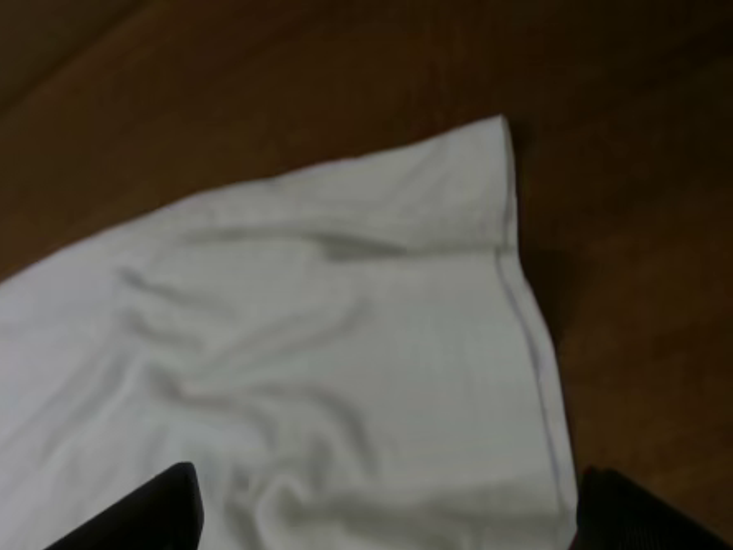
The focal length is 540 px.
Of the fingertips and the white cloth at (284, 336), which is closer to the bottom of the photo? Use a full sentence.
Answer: The fingertips are closer to the bottom edge than the white cloth at (284, 336).
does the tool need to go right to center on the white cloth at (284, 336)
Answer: Nope.
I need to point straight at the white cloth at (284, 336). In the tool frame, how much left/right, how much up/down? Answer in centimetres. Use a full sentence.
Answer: Aligning the claw with the white cloth at (284, 336) in the tool frame takes 5.7 cm to the left and 5.4 cm down.
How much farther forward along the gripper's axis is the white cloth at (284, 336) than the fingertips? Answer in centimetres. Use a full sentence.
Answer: The axial distance from the jaws to the white cloth at (284, 336) is 15.3 cm.
